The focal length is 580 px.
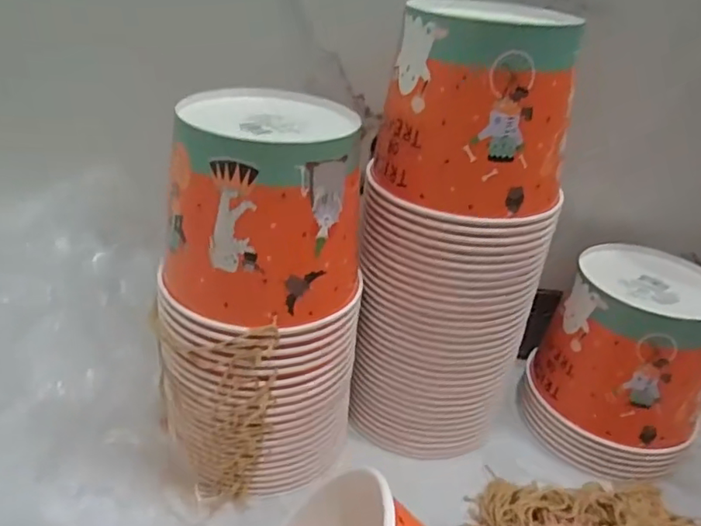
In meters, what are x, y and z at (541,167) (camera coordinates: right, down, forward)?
(0.138, -0.069, 0.416)

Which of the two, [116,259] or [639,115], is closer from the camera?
[116,259]

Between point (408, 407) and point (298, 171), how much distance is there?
0.848ft

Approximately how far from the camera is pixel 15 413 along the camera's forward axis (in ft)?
1.557

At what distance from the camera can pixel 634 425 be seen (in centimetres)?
51.1

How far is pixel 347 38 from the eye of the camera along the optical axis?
0.530 meters

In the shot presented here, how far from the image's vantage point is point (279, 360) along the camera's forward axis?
420 mm

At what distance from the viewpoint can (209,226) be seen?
1.262 feet

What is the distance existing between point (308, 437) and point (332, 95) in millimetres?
318

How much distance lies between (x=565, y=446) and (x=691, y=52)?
414mm

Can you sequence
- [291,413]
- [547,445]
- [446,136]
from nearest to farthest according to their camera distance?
[446,136]
[291,413]
[547,445]

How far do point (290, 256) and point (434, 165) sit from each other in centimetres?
12.3

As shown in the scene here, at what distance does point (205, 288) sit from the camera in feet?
1.318

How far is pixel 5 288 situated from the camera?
0.471 meters

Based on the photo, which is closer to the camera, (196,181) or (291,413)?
(196,181)

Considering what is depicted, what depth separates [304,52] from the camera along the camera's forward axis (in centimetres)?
54.2

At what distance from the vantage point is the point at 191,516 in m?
0.459

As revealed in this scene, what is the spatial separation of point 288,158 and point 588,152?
46.5 centimetres

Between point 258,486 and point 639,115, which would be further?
point 639,115

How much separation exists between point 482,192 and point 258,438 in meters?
0.254

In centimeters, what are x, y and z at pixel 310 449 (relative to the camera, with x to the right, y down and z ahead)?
(-3.4, 15.9, 49.2)

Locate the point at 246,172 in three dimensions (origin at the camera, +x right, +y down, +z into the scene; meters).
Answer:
(-0.065, -0.057, 0.364)

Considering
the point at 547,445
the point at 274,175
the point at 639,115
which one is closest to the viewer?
the point at 274,175
